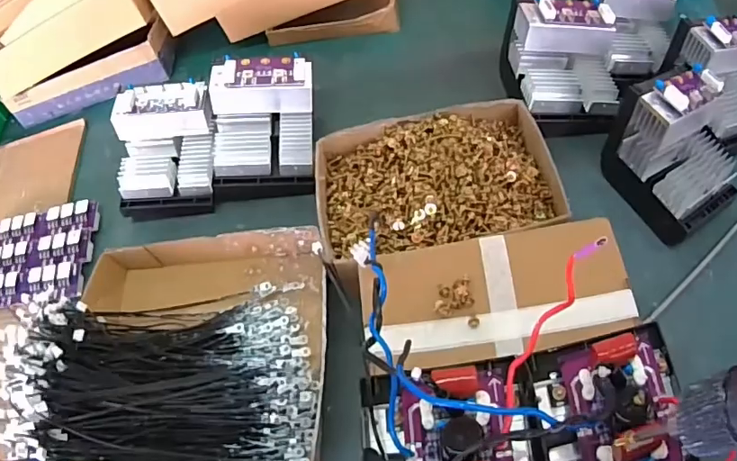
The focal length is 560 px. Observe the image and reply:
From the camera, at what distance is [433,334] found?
1.311 ft

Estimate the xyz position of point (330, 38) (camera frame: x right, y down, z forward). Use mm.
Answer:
(-45, -250, 694)

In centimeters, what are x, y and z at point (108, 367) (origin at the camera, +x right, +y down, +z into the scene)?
(-22.7, 12.3, 44.1)

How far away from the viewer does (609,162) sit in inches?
19.95

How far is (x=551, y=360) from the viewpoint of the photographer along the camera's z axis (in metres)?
0.346

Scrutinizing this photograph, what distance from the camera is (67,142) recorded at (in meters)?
0.664

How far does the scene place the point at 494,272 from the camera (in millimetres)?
419

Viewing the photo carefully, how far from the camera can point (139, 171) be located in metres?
0.552

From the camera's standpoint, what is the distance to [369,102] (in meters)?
0.616

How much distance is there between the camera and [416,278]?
424 mm

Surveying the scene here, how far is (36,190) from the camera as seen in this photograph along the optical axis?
62.4cm
